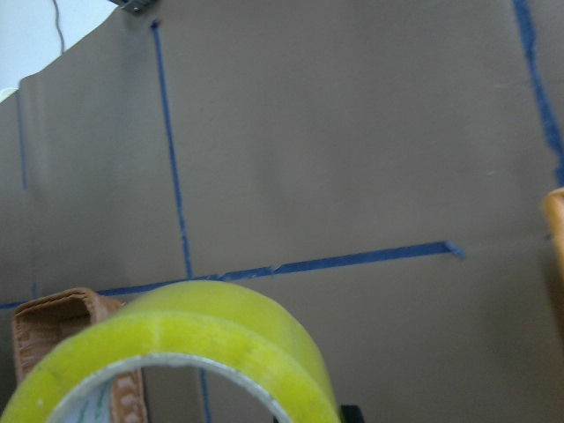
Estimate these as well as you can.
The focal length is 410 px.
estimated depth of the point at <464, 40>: 33 centimetres
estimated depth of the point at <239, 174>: 46 centimetres
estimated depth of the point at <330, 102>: 40 centimetres
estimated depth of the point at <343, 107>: 39 centimetres
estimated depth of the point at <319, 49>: 41 centimetres
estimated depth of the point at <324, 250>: 40 centimetres
